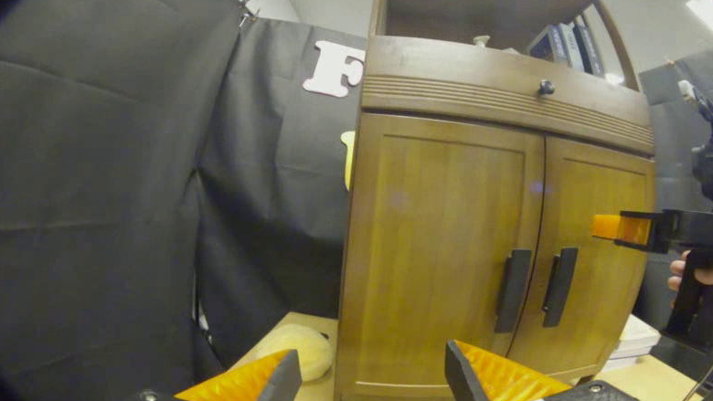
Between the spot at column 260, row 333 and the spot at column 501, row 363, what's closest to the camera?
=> spot at column 501, row 363
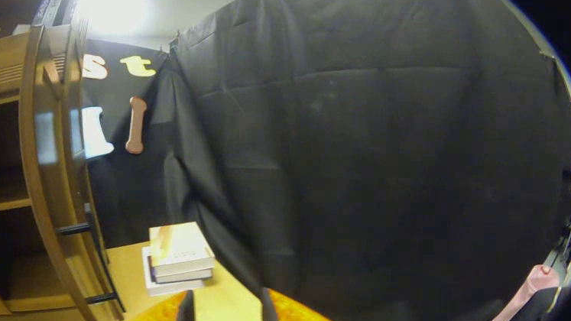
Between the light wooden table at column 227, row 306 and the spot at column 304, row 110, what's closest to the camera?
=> light wooden table at column 227, row 306
